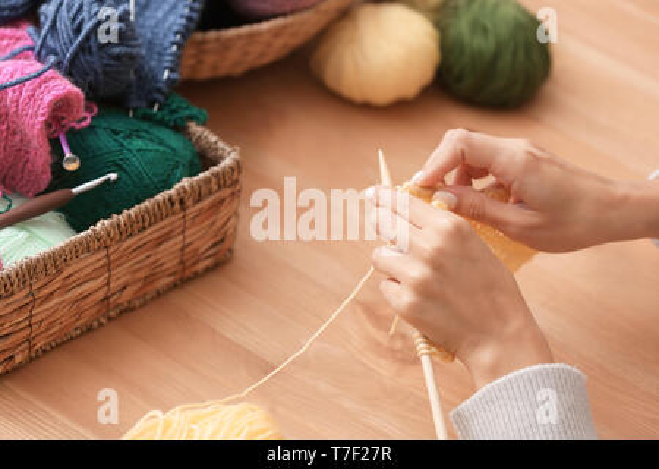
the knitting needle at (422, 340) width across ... 0.3 inches
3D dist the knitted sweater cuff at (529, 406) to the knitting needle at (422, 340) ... 3.6 inches
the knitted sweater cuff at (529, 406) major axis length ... 3.6 inches
